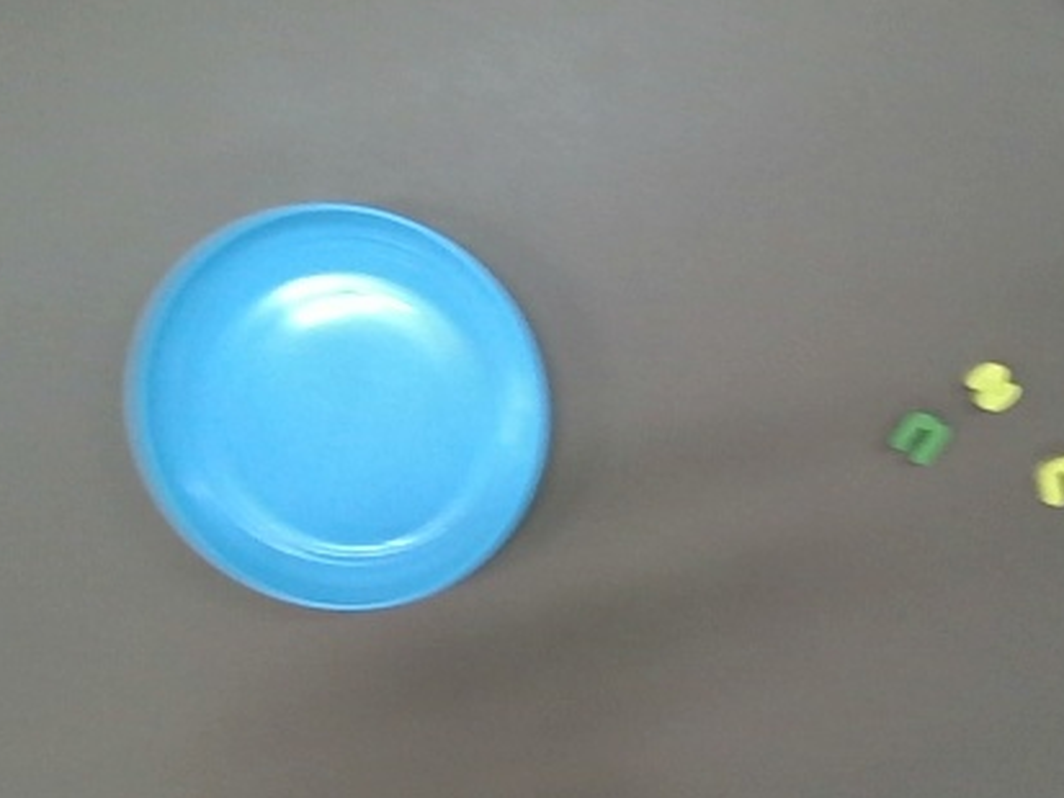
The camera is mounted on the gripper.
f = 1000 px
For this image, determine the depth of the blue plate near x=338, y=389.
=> 49.6 cm
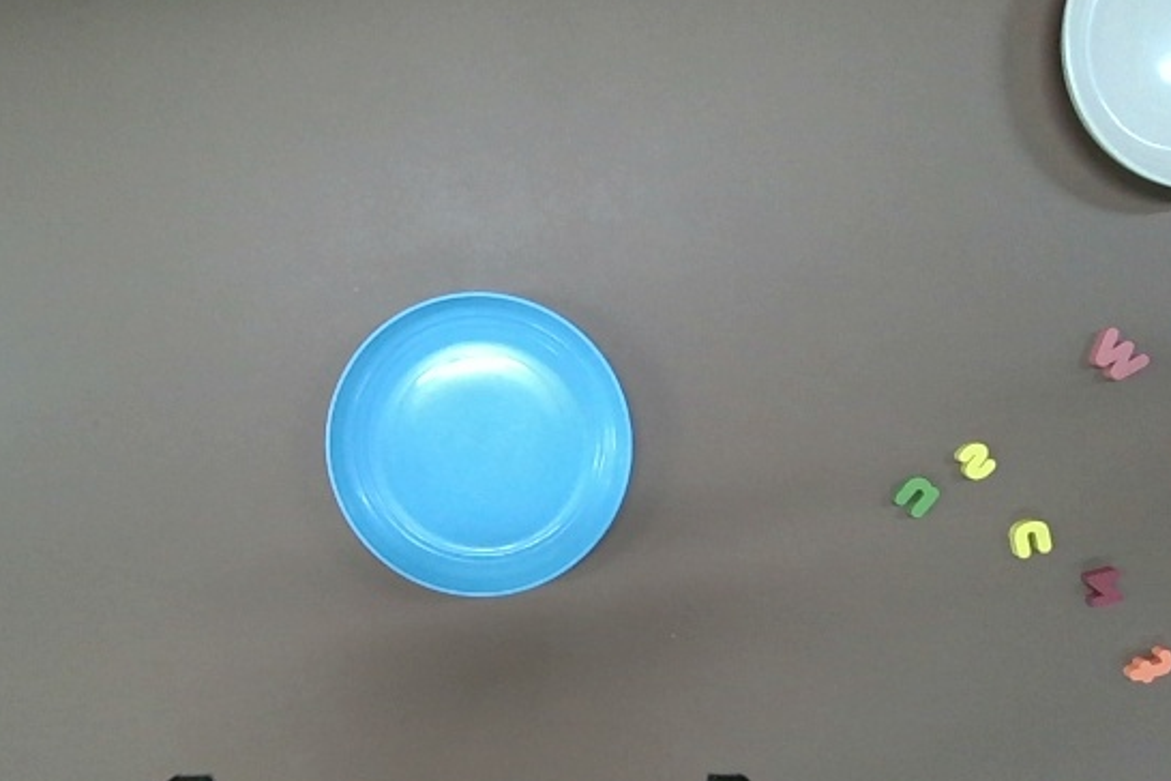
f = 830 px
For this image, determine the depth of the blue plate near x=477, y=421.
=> 55.0 cm
